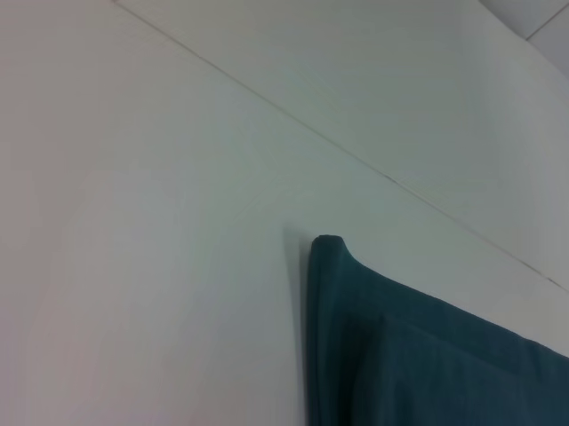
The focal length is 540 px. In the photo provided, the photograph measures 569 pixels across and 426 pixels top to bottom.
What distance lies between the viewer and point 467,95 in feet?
1.821

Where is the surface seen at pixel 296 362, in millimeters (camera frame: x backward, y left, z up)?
(-225, -7, -61)

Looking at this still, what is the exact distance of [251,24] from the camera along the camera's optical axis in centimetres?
36.2

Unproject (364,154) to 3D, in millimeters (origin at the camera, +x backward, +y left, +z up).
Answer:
(-359, -57, 41)

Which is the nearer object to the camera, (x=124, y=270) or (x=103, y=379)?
(x=103, y=379)

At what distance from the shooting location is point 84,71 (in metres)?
0.243

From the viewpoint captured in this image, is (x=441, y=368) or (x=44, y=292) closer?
(x=44, y=292)

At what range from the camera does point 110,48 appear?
0.861 ft

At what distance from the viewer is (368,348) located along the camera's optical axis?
0.817 feet

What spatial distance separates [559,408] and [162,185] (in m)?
0.268

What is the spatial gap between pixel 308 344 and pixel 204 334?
0.166 ft

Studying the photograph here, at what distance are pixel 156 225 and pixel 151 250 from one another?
13mm

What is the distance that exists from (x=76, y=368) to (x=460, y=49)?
590 mm

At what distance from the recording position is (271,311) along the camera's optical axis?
23.3cm

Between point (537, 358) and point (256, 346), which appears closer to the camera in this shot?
point (256, 346)

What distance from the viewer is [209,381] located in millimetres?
196

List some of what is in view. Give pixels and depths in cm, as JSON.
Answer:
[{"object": "shirt", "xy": [428, 356], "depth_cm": 27.1}]

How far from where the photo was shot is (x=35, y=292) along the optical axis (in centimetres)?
17.5
